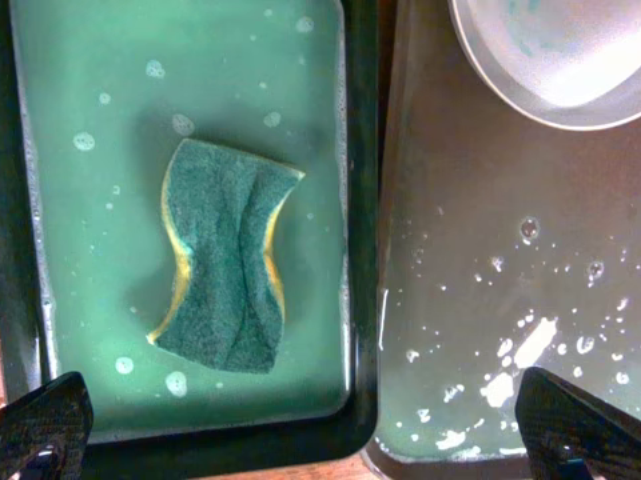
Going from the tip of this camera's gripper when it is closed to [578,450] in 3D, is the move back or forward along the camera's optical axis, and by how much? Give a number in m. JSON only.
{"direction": "back", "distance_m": 0.018}

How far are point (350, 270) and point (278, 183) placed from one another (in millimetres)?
68

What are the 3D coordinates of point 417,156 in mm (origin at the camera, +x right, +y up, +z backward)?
(59, 51, -269)

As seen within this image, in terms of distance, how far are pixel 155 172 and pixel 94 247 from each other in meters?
0.054

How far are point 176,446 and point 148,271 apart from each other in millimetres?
107

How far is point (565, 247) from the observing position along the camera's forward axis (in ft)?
0.972

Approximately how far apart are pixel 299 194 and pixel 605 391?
266 millimetres

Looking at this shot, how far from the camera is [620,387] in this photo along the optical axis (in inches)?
12.58

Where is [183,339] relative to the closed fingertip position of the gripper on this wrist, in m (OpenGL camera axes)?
(-0.069, -0.019, -0.132)

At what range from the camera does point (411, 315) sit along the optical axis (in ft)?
0.919

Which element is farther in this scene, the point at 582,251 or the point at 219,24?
the point at 582,251

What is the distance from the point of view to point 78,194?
23.1cm

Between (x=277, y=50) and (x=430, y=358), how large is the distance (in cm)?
21.3

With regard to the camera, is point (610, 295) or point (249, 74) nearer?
point (249, 74)

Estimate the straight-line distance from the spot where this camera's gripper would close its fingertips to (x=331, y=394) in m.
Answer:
0.189

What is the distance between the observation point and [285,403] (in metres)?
0.267

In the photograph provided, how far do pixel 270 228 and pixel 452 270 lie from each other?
0.400 ft

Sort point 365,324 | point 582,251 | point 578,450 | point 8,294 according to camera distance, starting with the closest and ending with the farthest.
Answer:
1. point 578,450
2. point 8,294
3. point 365,324
4. point 582,251

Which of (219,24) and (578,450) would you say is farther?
(219,24)

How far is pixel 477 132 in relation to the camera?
0.275 meters

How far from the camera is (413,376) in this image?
28.6 centimetres

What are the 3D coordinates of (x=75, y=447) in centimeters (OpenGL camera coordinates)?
(-5.1, -4.3, -8.7)

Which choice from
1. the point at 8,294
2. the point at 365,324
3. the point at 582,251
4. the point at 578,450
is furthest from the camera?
the point at 582,251

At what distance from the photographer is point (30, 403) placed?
7.5cm

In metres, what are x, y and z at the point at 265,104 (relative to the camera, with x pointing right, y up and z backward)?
(-0.031, 0.076, -0.244)

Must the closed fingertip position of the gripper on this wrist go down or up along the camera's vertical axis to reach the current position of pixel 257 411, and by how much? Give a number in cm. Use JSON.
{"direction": "down", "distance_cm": 7.2}

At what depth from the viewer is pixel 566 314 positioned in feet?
0.994
